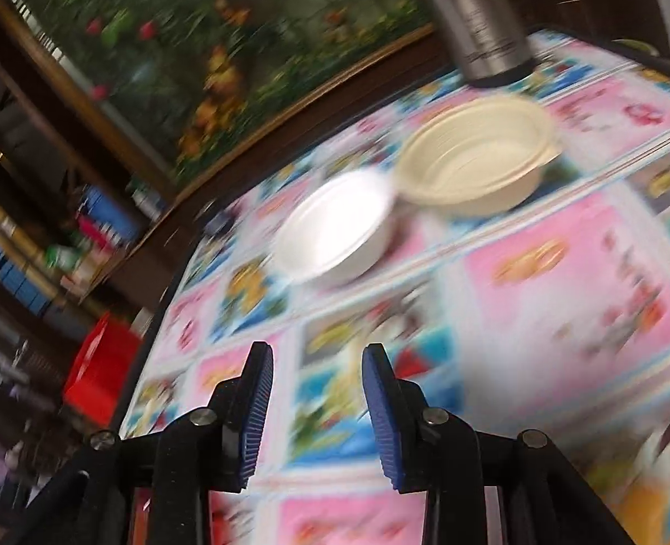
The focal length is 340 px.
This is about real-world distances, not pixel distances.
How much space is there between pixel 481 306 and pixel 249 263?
316 mm

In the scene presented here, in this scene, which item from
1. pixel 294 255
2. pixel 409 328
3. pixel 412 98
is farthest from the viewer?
pixel 412 98

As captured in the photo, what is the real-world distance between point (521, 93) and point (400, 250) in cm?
26.6

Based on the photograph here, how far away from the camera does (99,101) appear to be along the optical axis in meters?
1.116

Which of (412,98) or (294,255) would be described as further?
(412,98)

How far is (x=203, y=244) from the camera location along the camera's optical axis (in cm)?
62.6

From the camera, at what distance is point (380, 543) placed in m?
0.137

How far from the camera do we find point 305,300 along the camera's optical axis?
0.318 meters

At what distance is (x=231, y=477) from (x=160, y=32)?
1.464 metres

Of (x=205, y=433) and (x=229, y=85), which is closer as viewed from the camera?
(x=205, y=433)

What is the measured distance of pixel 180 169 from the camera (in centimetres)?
139.0

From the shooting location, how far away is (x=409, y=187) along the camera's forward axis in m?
0.260

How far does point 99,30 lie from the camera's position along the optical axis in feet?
2.876

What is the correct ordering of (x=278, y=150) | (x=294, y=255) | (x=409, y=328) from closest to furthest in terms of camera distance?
1. (x=409, y=328)
2. (x=294, y=255)
3. (x=278, y=150)

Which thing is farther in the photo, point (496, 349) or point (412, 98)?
point (412, 98)

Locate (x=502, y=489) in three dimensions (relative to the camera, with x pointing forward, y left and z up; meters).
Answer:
(0.066, -0.043, -0.055)

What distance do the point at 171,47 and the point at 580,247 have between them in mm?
1430

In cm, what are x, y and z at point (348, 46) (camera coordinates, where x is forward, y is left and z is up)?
(105.0, -6.2, 81.9)

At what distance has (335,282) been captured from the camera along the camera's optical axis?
0.921 ft

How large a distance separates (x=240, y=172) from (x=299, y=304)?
1.154 m

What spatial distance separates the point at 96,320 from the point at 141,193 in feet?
3.836

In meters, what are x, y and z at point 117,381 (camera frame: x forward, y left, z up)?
(0.596, 0.459, -0.238)

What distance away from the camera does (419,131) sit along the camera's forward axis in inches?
11.94
